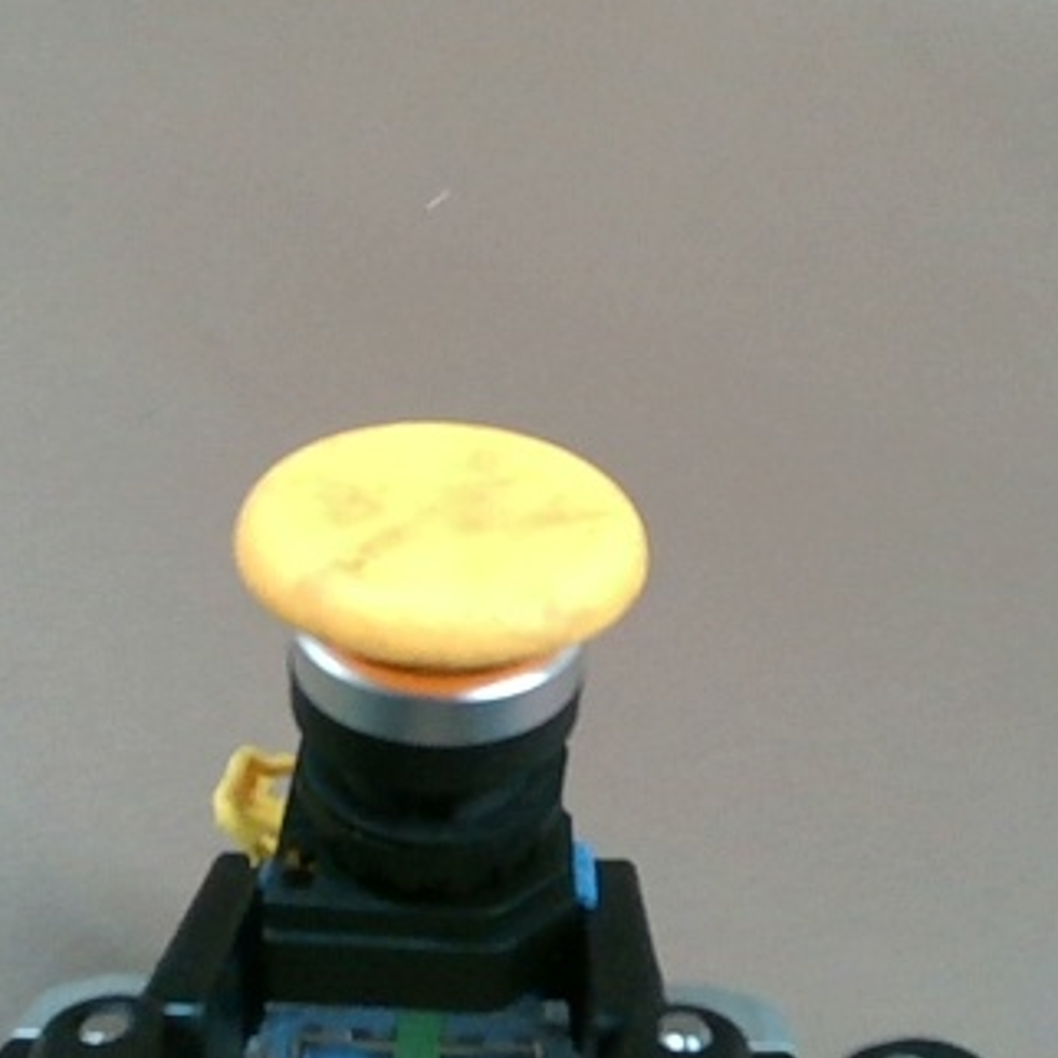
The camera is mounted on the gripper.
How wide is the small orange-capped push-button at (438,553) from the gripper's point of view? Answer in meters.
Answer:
roughly 0.038 m
